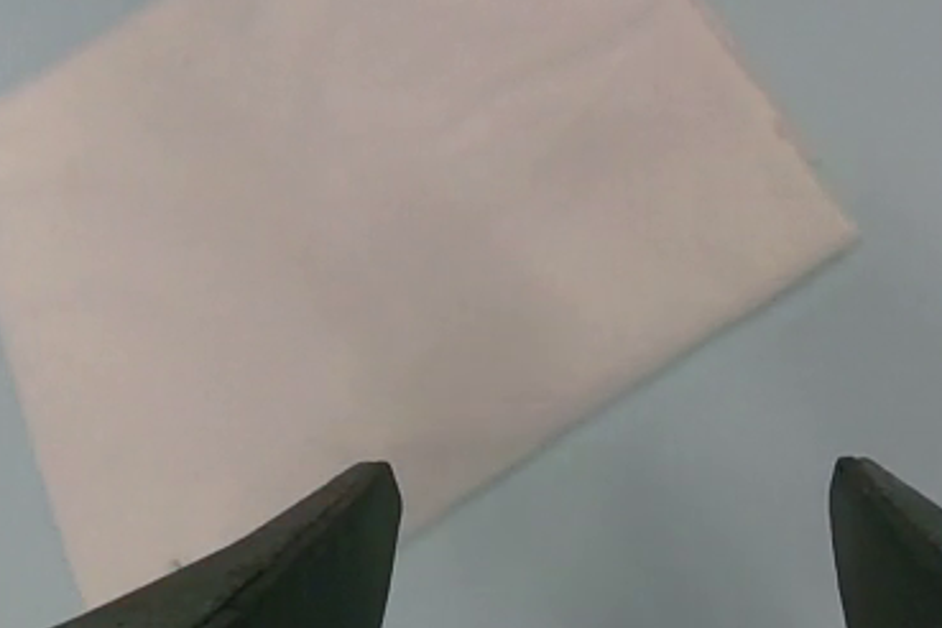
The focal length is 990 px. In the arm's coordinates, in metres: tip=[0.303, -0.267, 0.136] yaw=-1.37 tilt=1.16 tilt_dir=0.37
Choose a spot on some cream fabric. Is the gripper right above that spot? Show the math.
Cream fabric: pixel (417, 177)
Spot straight below the gripper: (782, 533)
Error right in the picture ≈ -0.113 m
Error up in the picture ≈ 0.117 m
Picture right, in the arm's axes = (cos(yaw), sin(yaw)) = (cos(-1.37), sin(-1.37)) = (0.199, -0.980)
Picture up, in the arm's axes = (-sin(yaw), cos(yaw)) = (0.980, 0.199)
Move = error right × picture right + error up × picture up = -0.113 × (0.199, -0.980) + 0.117 × (0.980, 0.199) = (0.092, 0.134) m
Goal = tip + move = (0.303, -0.267) + (0.092, 0.134) = (0.395, -0.133) m
Distance to move = √(0.092² + 0.134²) = 0.163 m
Lined up (within 0.02 m)? 0.163 ≥ 0.02, so no
